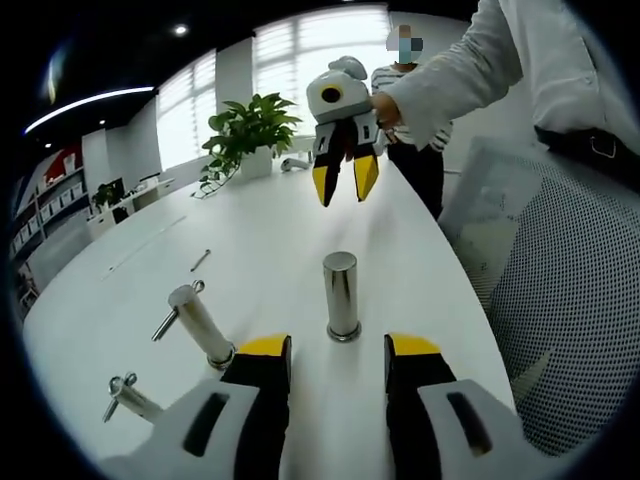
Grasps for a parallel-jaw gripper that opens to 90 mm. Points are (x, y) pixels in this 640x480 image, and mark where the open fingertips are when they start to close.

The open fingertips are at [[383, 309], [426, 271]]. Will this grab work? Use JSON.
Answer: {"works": false, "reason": "misses"}

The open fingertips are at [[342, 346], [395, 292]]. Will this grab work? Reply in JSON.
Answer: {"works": false, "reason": "slips"}

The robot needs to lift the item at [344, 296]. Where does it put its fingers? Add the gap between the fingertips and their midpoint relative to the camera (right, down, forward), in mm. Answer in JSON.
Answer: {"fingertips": [[310, 299], [372, 296]], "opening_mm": 41, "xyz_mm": [5, 36, 136]}

